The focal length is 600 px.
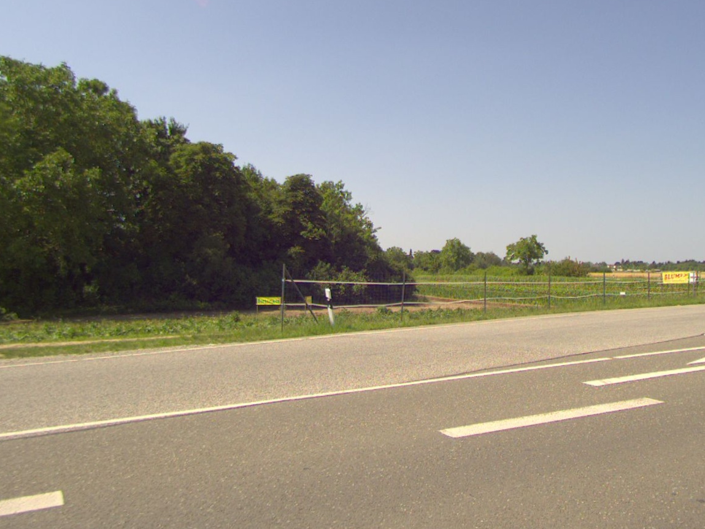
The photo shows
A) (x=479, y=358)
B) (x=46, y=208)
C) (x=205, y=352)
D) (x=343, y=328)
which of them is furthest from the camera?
(x=46, y=208)

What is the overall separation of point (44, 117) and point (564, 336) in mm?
35346

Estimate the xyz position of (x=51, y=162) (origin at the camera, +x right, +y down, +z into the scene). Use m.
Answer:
(-16.09, -5.29, 33.44)

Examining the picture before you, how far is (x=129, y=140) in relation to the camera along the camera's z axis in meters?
39.0

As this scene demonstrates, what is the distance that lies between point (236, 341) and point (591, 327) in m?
7.80

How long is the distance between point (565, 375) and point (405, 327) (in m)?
7.08

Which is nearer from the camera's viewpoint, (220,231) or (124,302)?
(124,302)

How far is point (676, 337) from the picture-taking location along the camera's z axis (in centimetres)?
1118

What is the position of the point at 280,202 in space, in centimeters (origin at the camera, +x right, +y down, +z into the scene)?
(-586, -496, 5040)

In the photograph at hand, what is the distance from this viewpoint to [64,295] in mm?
40528

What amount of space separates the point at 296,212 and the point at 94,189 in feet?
57.8

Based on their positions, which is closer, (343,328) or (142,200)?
(343,328)

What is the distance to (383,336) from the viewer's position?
39.4ft

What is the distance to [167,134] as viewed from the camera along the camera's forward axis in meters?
55.1

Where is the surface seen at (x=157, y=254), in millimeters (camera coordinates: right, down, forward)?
(-13790, -668, 43808)

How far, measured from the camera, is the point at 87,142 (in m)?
37.2

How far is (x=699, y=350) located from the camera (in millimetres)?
9464

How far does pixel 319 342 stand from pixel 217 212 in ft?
116

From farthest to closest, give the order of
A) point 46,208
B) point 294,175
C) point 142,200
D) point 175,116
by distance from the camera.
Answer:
point 175,116, point 294,175, point 142,200, point 46,208

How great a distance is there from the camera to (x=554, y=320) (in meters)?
15.7

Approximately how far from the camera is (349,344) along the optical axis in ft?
35.7

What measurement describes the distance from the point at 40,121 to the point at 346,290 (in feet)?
78.0

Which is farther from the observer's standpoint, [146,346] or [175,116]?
[175,116]
